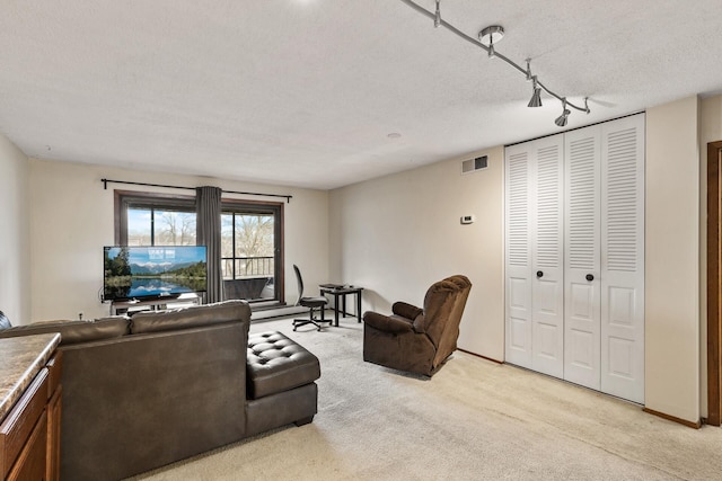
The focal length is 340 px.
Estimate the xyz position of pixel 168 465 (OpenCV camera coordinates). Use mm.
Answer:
(-1192, 1398, 2088)

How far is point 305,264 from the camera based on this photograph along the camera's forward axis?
22.1ft

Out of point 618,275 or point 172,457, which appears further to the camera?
point 618,275

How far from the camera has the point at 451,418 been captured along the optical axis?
8.66 feet

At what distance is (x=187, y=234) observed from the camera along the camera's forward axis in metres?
5.49

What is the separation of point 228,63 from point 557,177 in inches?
123

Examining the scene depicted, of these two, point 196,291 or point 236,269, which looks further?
point 236,269

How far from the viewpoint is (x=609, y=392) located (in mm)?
3025

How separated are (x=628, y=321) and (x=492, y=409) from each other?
142 cm

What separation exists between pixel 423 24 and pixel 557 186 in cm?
244

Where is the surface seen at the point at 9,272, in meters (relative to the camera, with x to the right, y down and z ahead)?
(-3.58, 0.32, 3.44)

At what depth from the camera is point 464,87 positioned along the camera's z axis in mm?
2389

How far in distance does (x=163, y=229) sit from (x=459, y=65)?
5.00 metres

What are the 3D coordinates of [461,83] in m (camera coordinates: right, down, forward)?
(0.70, -1.09, 2.34)

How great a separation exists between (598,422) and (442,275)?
7.51ft

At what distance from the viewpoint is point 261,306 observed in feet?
20.3

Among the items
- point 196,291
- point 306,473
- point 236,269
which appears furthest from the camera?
point 236,269

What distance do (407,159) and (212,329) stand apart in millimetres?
3256

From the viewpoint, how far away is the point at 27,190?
418 cm

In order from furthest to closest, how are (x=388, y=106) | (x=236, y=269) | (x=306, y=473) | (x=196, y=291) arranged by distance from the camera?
(x=236, y=269) > (x=196, y=291) > (x=388, y=106) > (x=306, y=473)

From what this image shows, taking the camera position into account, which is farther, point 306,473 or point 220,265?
point 220,265

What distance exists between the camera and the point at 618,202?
2.97 m

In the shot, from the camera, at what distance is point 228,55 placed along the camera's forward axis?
1.96m
